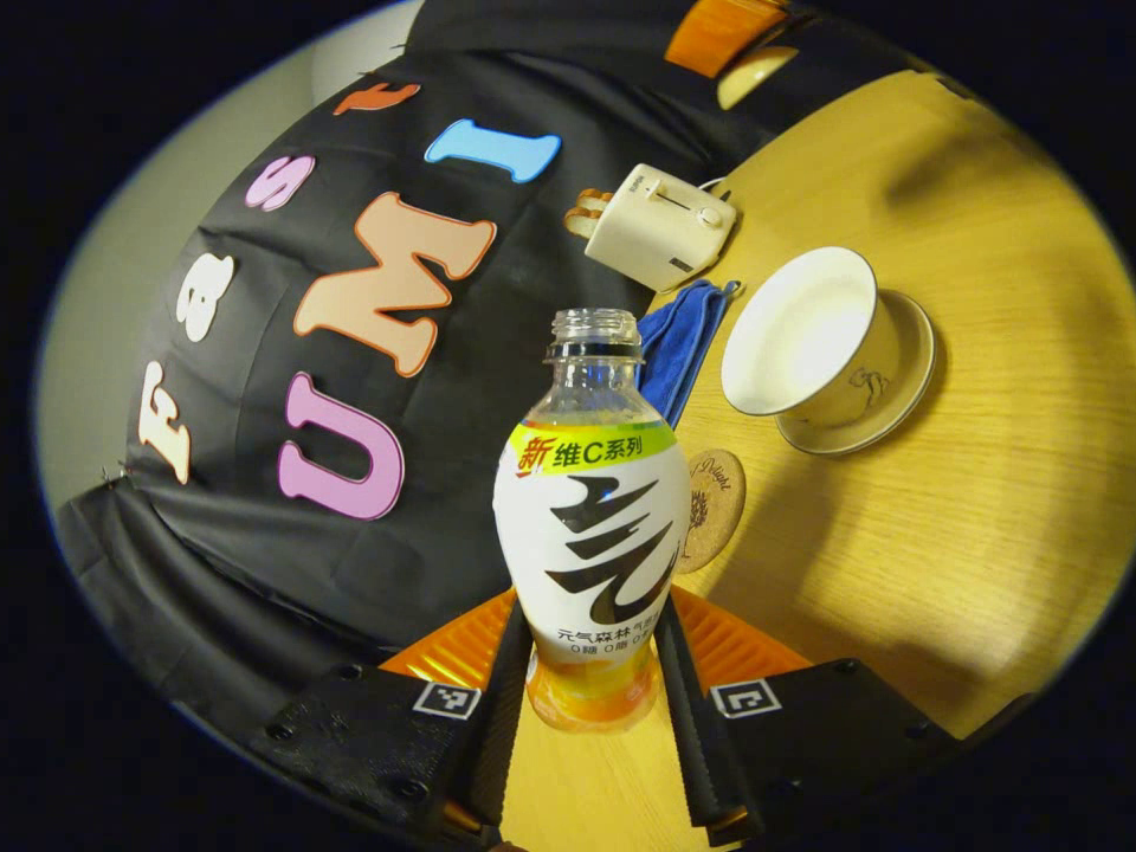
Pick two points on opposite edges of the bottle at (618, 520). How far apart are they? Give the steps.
Physical size ≈ 4.8 cm
Opposite edges: (496, 520), (686, 520)
Apparent size = 686 − 496 = 190 px
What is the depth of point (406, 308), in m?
0.582
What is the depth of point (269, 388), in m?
0.530
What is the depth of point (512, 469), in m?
0.090
